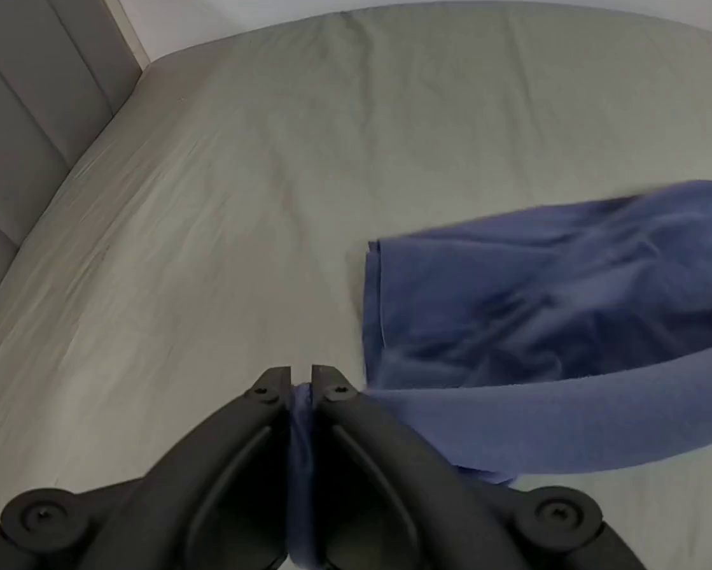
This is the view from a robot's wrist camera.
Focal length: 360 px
**Question:** Straight-line distance, the point at (372, 94) to the point at (332, 414)?
A) 110.4 in B) 14.6 in C) 28.7 in D) 56.3 in
**Answer:** B

**Question:** Checking: how far is the point at (337, 256) from my camera right now?
A) 41.4 in B) 21.0 in C) 10.7 in D) 5.4 in
**Answer:** C

**Question:** How far away does the point at (372, 94) sit from the point where this was shot?
A) 14.5 in B) 24.5 in
**Answer:** A

**Question:** Depth to the point at (114, 446), please.
A) 8.4 in B) 5.4 in
**Answer:** A

